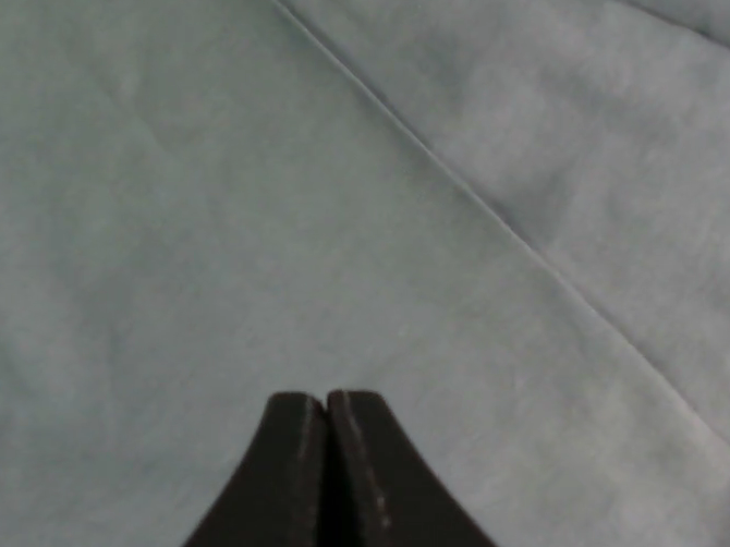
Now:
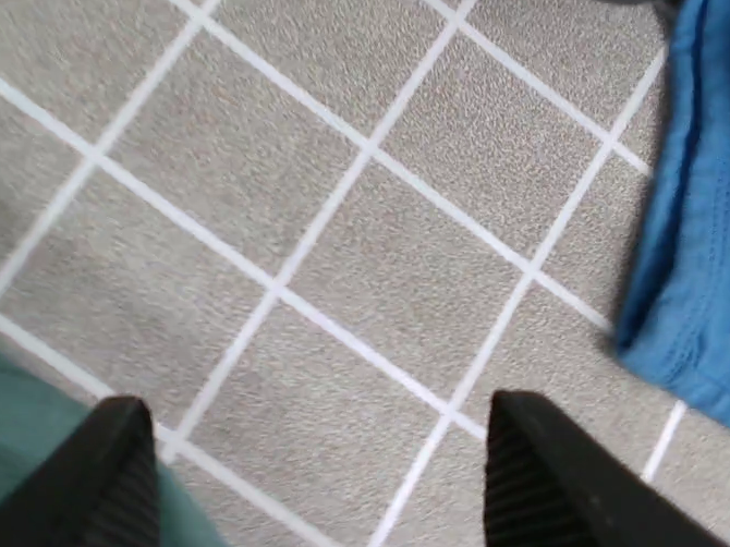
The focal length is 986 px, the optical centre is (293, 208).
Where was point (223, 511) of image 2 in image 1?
out of view
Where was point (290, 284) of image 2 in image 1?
out of view
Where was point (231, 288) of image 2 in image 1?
out of view
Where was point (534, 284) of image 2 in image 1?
out of view
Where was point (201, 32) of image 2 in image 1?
out of view
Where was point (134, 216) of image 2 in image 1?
out of view
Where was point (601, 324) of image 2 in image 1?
out of view
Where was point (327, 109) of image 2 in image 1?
out of view
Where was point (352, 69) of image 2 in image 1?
out of view
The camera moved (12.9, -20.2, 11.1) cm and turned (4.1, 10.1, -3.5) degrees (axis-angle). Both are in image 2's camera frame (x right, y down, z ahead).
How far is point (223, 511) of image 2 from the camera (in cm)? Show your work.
Same point in image 1: out of view, so can't triangulate
Depth: about 19.8 cm
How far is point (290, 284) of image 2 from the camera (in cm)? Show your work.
Same point in image 1: out of view, so can't triangulate
Depth: about 20.6 cm
